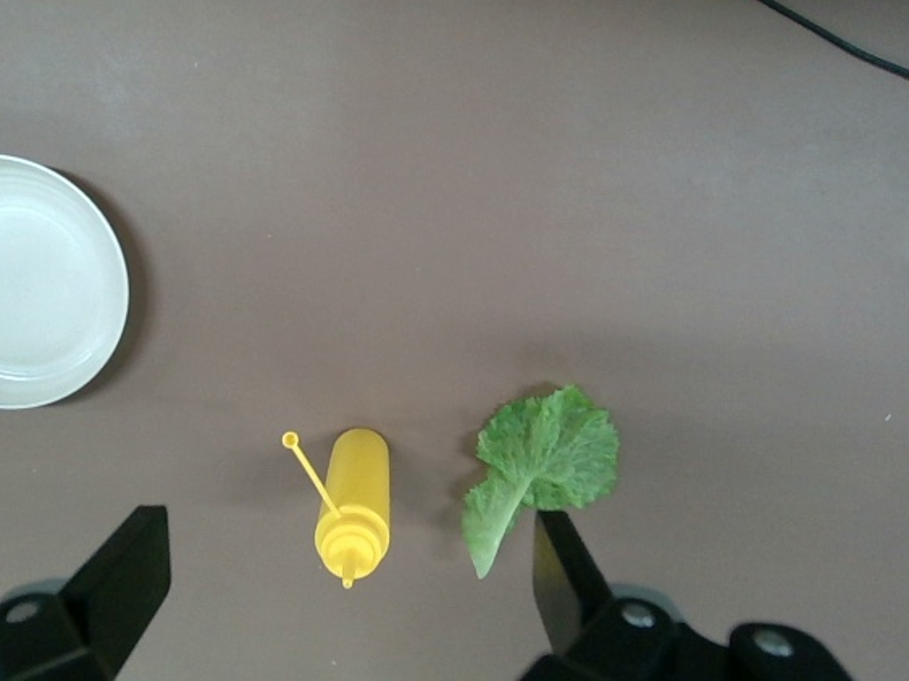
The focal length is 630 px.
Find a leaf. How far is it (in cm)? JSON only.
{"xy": [546, 447], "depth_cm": 50.7}
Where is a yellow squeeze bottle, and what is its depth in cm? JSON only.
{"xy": [352, 531], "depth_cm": 38.1}
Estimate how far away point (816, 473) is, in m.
0.540
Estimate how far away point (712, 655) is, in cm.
10.0
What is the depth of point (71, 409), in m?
0.519
